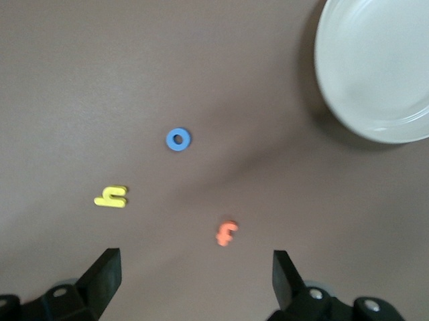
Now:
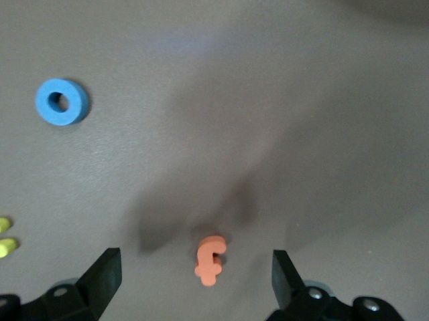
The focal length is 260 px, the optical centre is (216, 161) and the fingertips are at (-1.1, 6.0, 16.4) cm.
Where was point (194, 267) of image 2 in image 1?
[215, 234]
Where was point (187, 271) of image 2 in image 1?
[211, 236]
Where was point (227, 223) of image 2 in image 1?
[240, 216]
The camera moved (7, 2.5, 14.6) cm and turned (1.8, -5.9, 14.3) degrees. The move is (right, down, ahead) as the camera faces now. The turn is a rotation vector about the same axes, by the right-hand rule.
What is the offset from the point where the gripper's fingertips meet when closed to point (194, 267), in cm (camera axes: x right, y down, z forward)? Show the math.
Same point in image 1: (215, 234)
Lens distortion: small
With the camera's turn undone = (215, 234) rotated by (-1.8, 5.9, -14.3) degrees = (261, 238)
Parallax in x = 261 - 194 = 67 px
Pixels from centre = 261 - 216 = 45 px
Depth = (focal length × move right - pixels from centre × move ahead) / parallax = (260 × 7 - 45 × 14.6) / 67 = (1820 - 657) / 67 = 1163 / 67 = 17.4 cm
Right of the camera = (x - centre x) × depth / focal length = (194 - 216) × 17.4 / 260 = -1.5 cm
Down from the camera = (y - centre y) × depth / focal length = (267 - 161) × 17.4 / 260 = 7.1 cm
From the fingertips = (right, down, depth) - fingertips = (-1.5, 7.1, 17.4) - (-1.1, 6.0, 16.4) = (-0.4, 1.1, 1.0) cm
Would the fingertips close on that exact spot? maybe
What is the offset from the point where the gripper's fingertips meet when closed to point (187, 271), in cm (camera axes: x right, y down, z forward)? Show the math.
Same point in image 1: (211, 236)
Lens distortion: small
With the camera's turn undone = (211, 236) rotated by (-1.8, 5.9, -14.3) degrees = (258, 241)
Parallax in x = 258 - 187 = 71 px
Pixels from centre = 258 - 216 = 42 px
Depth = (focal length × move right - pixels from centre × move ahead) / parallax = (260 × 7 - 42 × 14.6) / 71 = (1820 - 613.2) / 71 = 1206.8 / 71 = 17.0 cm
Right of the camera = (x - centre x) × depth / focal length = (187 - 216) × 17.0 / 260 = -1.9 cm
Down from the camera = (y - centre y) × depth / focal length = (271 - 161) × 17.0 / 260 = 7.2 cm
From the fingertips = (right, down, depth) - fingertips = (-1.9, 7.2, 17.0) - (-1.1, 6.0, 16.4) = (-0.8, 1.2, 0.6) cm
Would the fingertips close on that exact spot? maybe
